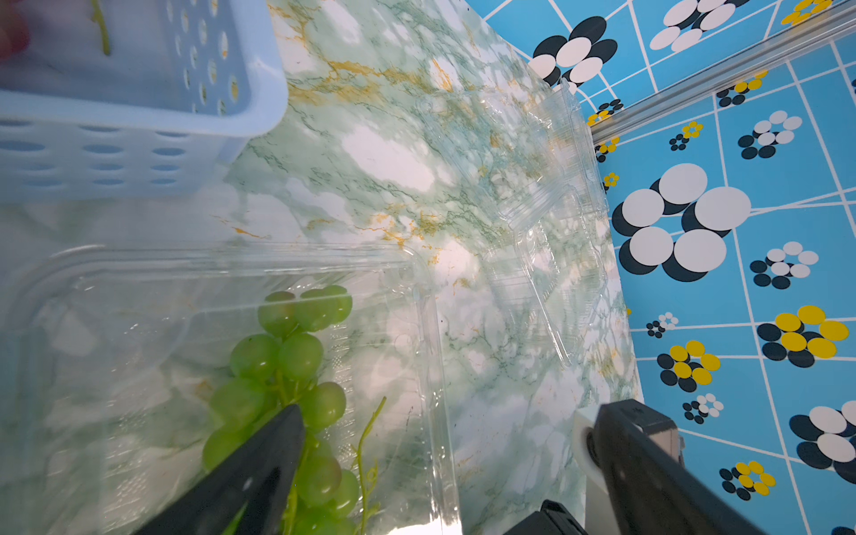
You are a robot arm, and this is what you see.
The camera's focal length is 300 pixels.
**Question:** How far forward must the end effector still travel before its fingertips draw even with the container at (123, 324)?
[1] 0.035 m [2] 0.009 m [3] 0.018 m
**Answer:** 1

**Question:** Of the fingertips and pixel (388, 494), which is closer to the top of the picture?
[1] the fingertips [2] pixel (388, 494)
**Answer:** 1

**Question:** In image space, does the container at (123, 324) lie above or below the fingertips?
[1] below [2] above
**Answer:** 2

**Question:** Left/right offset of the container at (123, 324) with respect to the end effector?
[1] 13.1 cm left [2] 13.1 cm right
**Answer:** 1

